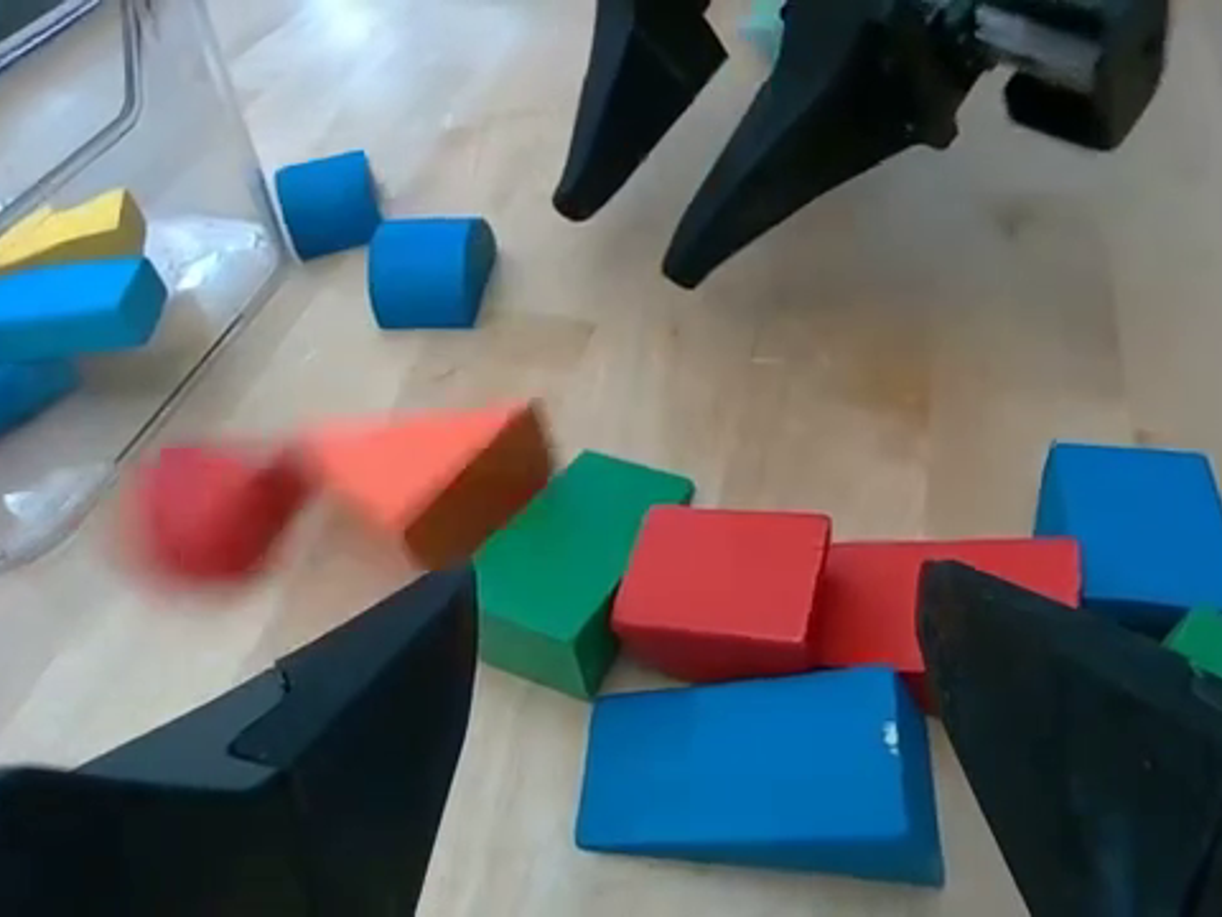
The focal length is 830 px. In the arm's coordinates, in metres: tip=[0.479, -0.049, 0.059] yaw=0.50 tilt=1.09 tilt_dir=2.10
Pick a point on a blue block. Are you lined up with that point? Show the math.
Blue block: pixel (765, 773)
Spot straight below the gripper: (690, 758)
Offset right in the image ~ 0.011 m
Offset up in the image ~ -0.004 m
Image right, in the arm's axes = (cos(yaw), sin(yaw)) = (cos(0.50), sin(0.50)) = (0.878, 0.479)
Image up, in the arm's axes = (-sin(yaw), cos(yaw)) = (-0.479, 0.878)
Move = offset right * image right + offset up * image up = 0.011 * (0.878, 0.479) + (-0.004) * (-0.479, 0.878) = (0.012, 0.002) m
New position = tip + move = (0.479, -0.049) + (0.012, 0.002) = (0.491, -0.047) m
Length of the move = sqrt(0.012**2 + 0.002**2) = 0.012 m
Lined up (within 0.02 m)? 0.012 < 0.02, so yes
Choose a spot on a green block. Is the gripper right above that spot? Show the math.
Green block: pixel (553, 559)
Spot straight below the gripper: (690, 758)
Offset right in the image ~ -0.025 m
Offset up in the image ~ 0.040 m
Image right, in the arm's axes = (cos(yaw), sin(yaw)) = (cos(0.50), sin(0.50)) = (0.878, 0.479)
Image up, in the arm's axes = (-sin(yaw), cos(yaw)) = (-0.479, 0.878)
Move = offset right * image right + offset up * image up = -0.025 * (0.878, 0.479) + 0.040 * (-0.479, 0.878) = (-0.041, 0.023) m
New position = tip + move = (0.479, -0.049) + (-0.041, 0.023) = (0.438, -0.026) m
Length of the move = sqrt((-0.041)**2 + 0.023**2) = 0.047 m
Lined up (within 0.02 m)? 0.047 >= 0.02, so no
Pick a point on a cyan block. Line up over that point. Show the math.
Cyan block: pixel (67, 309)
Spot straight below the gripper: (690, 758)
Offset right in the image ~ -0.156 m
Offset up in the image ~ 0.116 m
Image right, in the arm's axes = (cos(yaw), sin(yaw)) = (cos(0.50), sin(0.50)) = (0.878, 0.479)
Image up, in the arm's axes = (-sin(yaw), cos(yaw)) = (-0.479, 0.878)
Move = offset right * image right + offset up * image up = -0.156 * (0.878, 0.479) + 0.116 * (-0.479, 0.878) = (-0.193, 0.027) m
New position = tip + move = (0.479, -0.049) + (-0.193, 0.027) = (0.286, -0.022) m
Length of the move = sqrt((-0.193)**2 + 0.027**2) = 0.195 m
Lined up before the move (within 0.02 m)? 0.195 >= 0.02, so no
